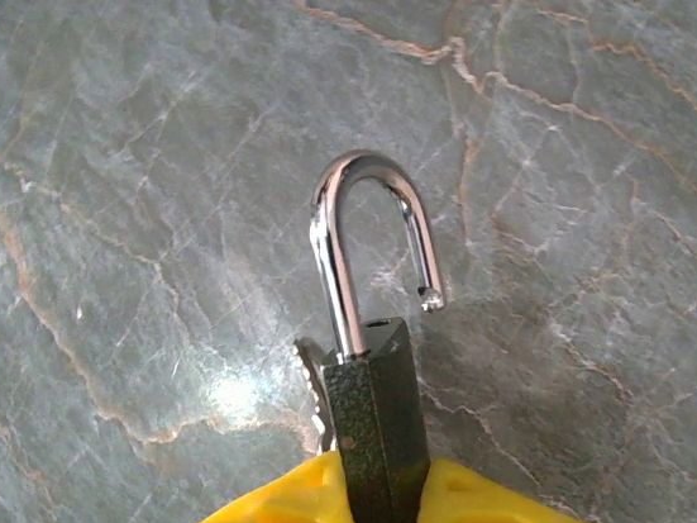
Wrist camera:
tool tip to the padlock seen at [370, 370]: 1.3 inches
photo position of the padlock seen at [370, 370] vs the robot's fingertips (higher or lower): higher
